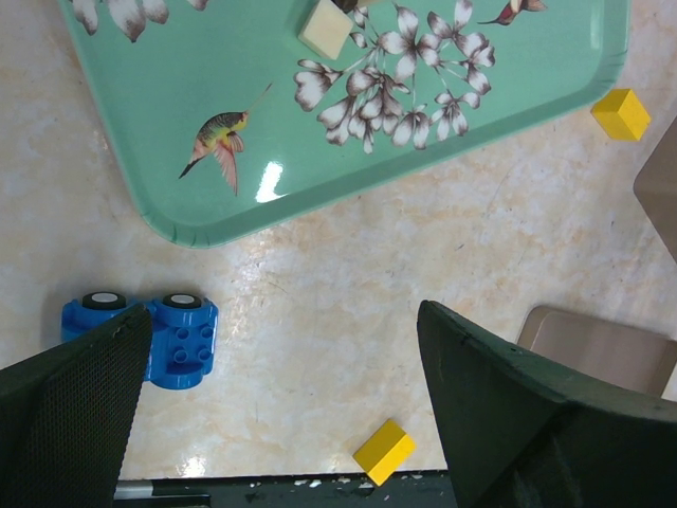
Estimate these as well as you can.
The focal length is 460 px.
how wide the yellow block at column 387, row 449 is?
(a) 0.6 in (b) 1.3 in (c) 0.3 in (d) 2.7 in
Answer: b
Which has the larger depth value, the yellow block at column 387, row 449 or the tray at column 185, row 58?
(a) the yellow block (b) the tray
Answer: a
